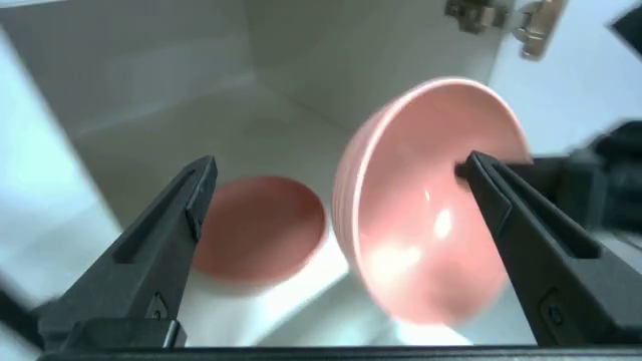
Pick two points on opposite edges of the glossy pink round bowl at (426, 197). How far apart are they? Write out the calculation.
Actual size ≈ 14.9 cm
Opposite edges: (402, 319), (451, 78)
Apparent size = √((451 - 402)² + (319 - 78)²) = 246 px
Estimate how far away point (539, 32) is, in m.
0.305
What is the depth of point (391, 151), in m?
0.238
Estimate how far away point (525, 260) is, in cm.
9.5
